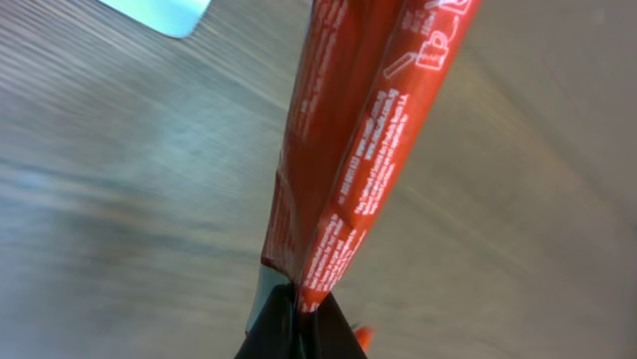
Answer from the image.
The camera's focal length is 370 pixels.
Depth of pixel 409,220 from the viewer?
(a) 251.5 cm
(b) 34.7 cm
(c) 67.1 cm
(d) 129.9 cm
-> (b) 34.7 cm
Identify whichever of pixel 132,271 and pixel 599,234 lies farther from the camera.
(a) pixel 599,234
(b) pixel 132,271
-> (a) pixel 599,234
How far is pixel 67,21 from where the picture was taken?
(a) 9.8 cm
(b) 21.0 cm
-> (b) 21.0 cm
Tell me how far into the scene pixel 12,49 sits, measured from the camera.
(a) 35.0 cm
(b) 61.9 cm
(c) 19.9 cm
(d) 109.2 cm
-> (c) 19.9 cm
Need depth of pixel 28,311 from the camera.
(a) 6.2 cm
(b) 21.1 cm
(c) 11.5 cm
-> (b) 21.1 cm
